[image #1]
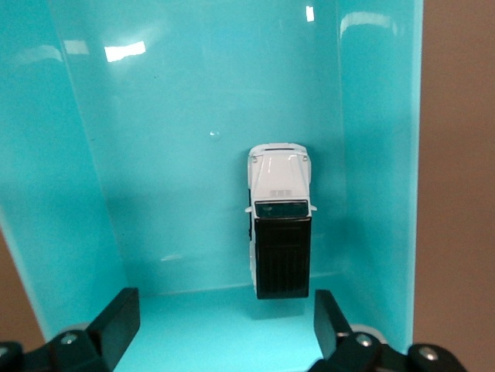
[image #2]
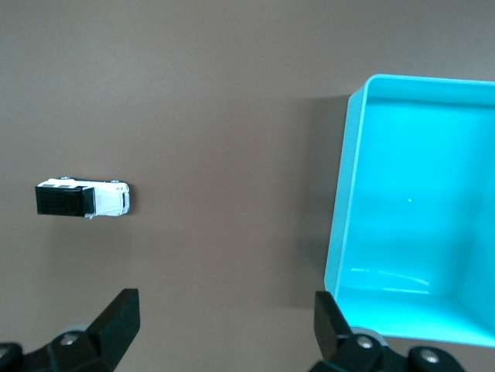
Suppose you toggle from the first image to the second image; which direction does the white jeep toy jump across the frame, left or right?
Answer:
Left.
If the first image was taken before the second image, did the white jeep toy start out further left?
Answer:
No.
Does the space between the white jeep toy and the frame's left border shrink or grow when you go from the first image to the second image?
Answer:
Shrink.
